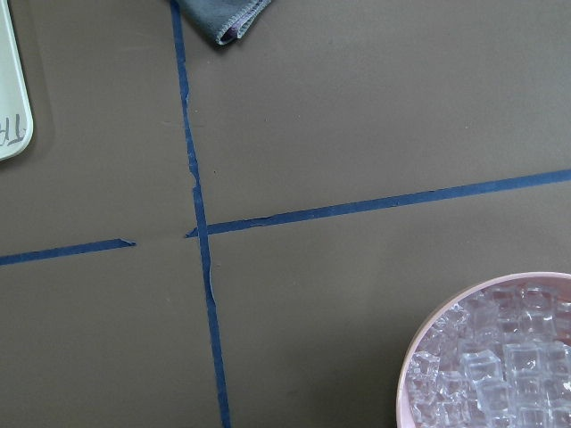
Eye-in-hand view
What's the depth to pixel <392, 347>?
Approximately 392 mm.
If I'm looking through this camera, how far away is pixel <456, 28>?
Approximately 394 mm.
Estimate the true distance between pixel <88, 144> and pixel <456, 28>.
Approximately 394 mm.
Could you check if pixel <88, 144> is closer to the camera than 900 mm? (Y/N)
Y.
